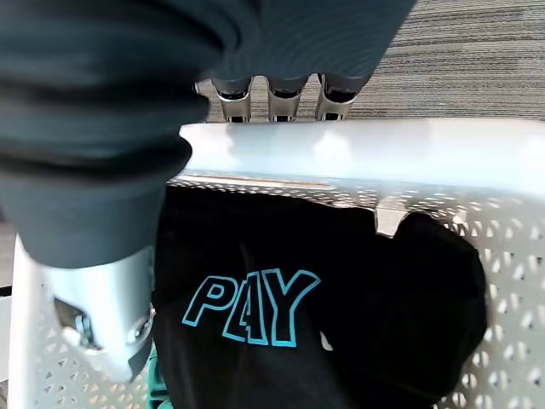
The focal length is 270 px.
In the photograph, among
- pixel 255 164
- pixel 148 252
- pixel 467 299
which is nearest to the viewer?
pixel 148 252

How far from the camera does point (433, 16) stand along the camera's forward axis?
0.489 m

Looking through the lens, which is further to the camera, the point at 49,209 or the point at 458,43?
the point at 458,43

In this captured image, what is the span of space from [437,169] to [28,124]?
9.5 cm

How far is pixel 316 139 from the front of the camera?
0.090 meters

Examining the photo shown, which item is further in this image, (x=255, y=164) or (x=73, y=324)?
(x=255, y=164)

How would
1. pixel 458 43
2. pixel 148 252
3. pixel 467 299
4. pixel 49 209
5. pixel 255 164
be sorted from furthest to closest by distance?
1. pixel 458 43
2. pixel 467 299
3. pixel 255 164
4. pixel 148 252
5. pixel 49 209

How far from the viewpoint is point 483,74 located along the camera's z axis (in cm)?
46.7

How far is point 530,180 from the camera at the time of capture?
0.073 m

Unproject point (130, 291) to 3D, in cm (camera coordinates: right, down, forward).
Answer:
(-3.4, 2.0, 7.2)

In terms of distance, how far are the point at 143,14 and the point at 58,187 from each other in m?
0.032

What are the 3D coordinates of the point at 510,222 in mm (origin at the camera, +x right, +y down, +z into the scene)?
(96, 2, 102)

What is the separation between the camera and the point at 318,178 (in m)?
0.092

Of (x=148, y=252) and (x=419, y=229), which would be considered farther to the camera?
(x=419, y=229)

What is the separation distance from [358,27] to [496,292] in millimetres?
126

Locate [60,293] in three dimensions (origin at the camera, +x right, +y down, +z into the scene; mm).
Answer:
(-50, 19, 67)

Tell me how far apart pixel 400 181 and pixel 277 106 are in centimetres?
7.8

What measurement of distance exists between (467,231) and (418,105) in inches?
18.59

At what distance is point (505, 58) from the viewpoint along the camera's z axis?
0.452m

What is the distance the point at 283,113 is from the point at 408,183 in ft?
0.261

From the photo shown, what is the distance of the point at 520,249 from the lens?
10.0cm

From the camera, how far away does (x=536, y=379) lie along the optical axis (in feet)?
0.305

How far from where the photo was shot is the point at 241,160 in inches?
3.84
